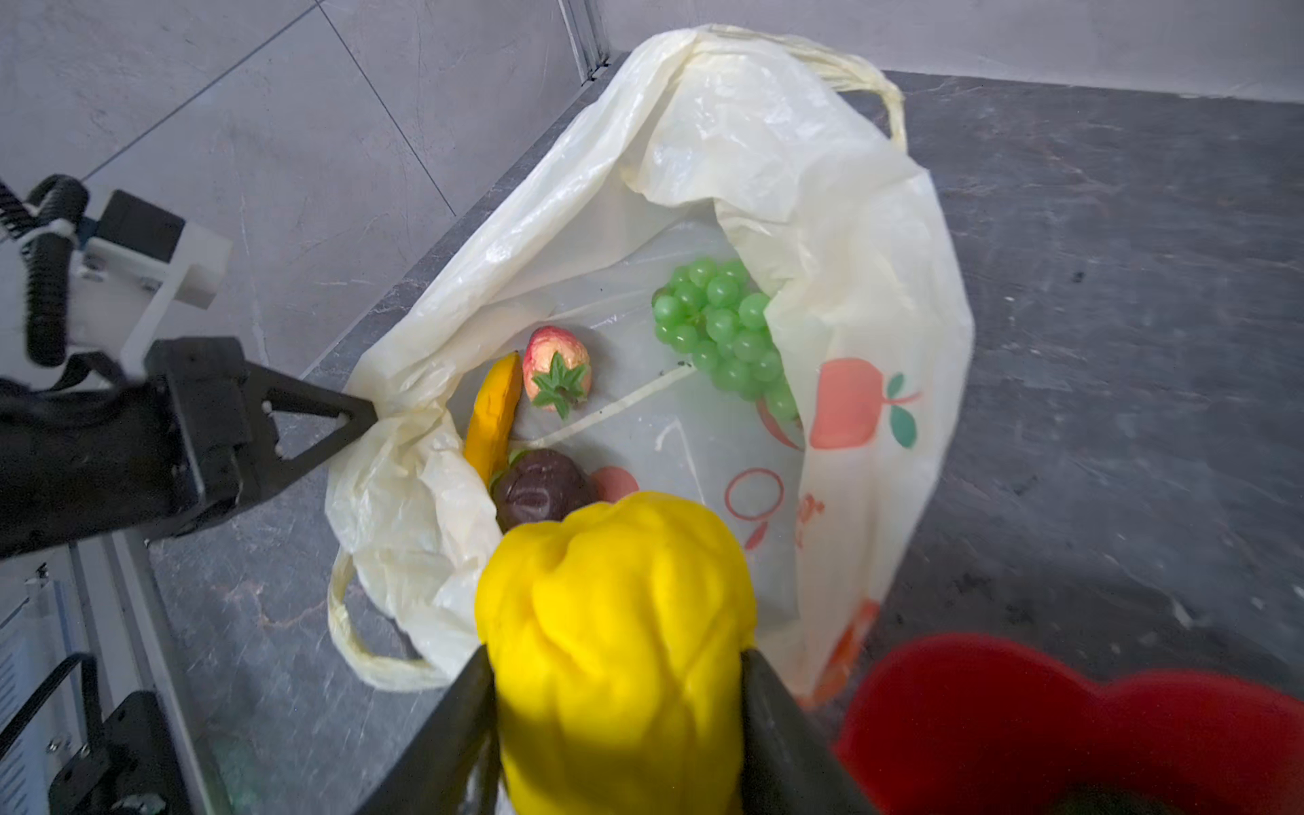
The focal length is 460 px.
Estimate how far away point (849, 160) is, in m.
0.171
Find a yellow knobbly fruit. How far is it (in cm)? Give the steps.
Location: (614, 600)
Edge pixels: (487, 653), (742, 653)
Size in the image = 742 - 487 = 255 px
Physical size: about 4.4 cm
Depth = focal length * physical size / size in the image = 460 * 4.4 / 255 = 7.9 cm
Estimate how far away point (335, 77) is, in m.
0.438
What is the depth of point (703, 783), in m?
0.072
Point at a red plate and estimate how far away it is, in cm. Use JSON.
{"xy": [1057, 734], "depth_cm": 16.6}
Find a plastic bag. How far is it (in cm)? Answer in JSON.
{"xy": [811, 176], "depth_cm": 17.3}
